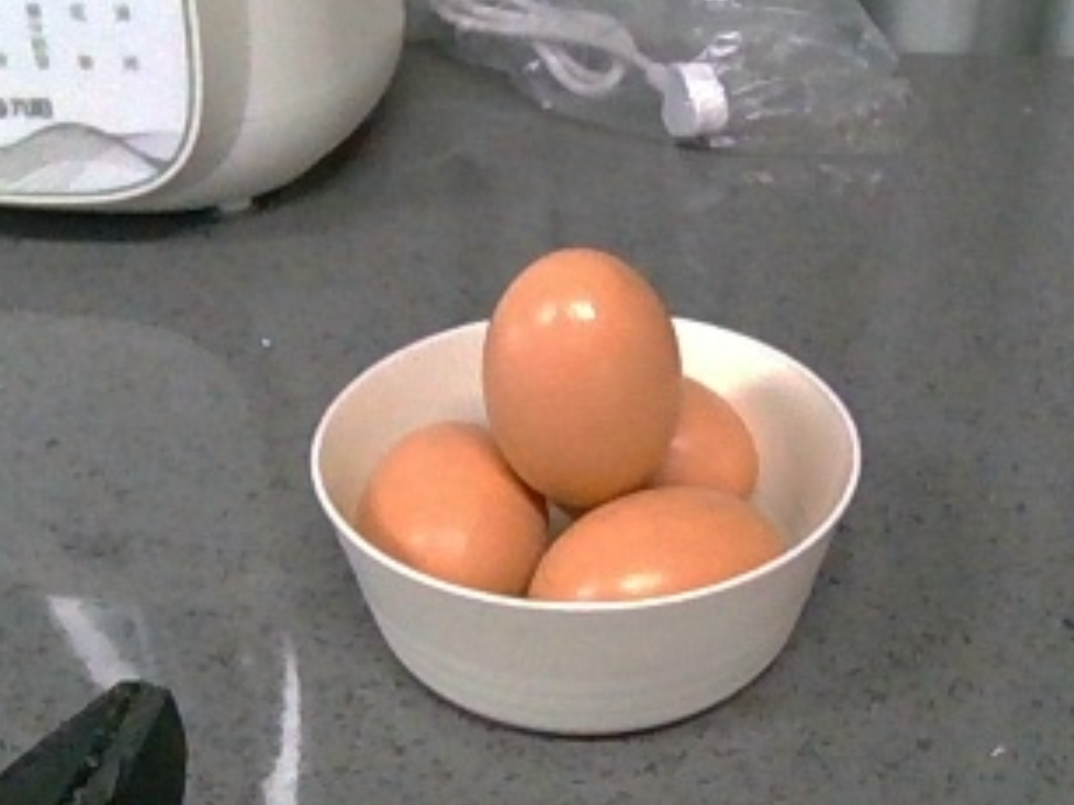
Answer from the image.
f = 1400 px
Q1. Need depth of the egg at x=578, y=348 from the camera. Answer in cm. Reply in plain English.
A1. I'd estimate 28.1 cm.

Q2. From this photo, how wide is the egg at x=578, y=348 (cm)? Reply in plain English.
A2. I'd say 4.1 cm.

